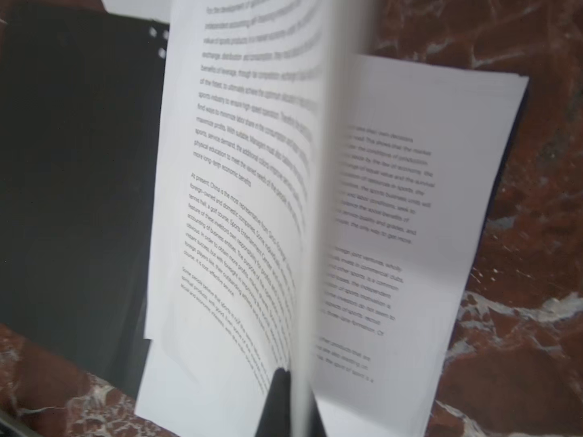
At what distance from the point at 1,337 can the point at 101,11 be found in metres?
0.329

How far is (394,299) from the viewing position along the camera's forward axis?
193 mm

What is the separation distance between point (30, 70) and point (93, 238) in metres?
0.184

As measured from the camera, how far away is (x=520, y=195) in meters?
0.183

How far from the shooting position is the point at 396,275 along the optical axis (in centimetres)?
19.4

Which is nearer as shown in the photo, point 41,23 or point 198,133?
point 198,133

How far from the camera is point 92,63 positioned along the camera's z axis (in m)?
0.263

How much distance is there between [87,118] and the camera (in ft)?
0.860

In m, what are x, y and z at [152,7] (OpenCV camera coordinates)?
(-0.127, -0.180, 0.251)

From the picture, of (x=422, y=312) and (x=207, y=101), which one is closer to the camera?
(x=207, y=101)

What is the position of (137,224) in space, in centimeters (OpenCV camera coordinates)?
(-14.0, 0.6, 24.5)

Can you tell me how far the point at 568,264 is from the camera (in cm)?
17.6

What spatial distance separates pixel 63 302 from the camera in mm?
261

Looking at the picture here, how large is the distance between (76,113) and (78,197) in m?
0.078

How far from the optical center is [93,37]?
264mm

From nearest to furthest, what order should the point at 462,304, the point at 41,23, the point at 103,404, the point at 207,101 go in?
the point at 207,101
the point at 462,304
the point at 103,404
the point at 41,23

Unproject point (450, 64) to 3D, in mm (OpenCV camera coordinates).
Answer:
(111, -101, 196)

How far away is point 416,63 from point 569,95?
0.313 ft

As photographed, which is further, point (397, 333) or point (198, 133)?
point (397, 333)

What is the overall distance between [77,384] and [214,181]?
25.3 cm

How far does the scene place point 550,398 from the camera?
0.175 metres

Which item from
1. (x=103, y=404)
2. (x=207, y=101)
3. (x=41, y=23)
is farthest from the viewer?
(x=41, y=23)

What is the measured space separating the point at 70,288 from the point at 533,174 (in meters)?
0.392
